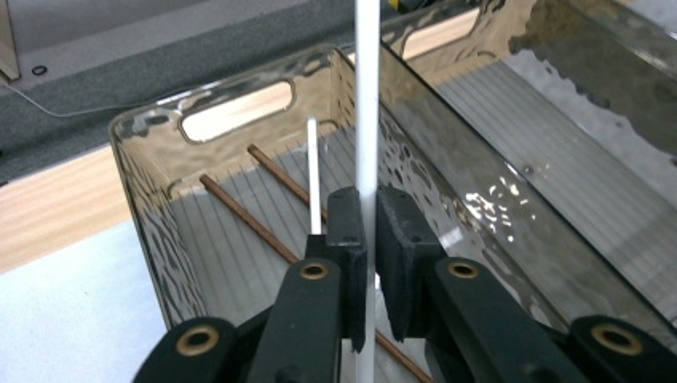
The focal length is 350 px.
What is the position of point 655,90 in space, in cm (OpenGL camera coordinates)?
(22.3, 7.2, -24.2)

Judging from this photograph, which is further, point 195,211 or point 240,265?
point 195,211

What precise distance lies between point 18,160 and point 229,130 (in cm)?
125.0

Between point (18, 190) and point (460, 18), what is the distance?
0.387m

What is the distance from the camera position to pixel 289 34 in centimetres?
139.7

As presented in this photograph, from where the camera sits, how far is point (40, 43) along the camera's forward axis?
4.414ft

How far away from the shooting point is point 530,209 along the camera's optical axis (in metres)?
0.190

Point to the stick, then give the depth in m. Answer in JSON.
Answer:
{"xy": [368, 112], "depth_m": 0.096}

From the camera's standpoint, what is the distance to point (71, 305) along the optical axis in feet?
0.729

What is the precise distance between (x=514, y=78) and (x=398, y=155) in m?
0.189

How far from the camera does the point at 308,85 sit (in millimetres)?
257

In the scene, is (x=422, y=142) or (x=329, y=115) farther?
(x=329, y=115)

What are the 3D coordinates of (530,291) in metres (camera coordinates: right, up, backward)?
(0.091, -0.047, -0.162)

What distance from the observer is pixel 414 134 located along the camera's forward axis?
0.856 ft

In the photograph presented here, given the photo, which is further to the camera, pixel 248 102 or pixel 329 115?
pixel 329 115

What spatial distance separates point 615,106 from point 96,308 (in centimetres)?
40.2

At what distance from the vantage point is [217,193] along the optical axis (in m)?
0.257

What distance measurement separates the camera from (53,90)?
4.034ft
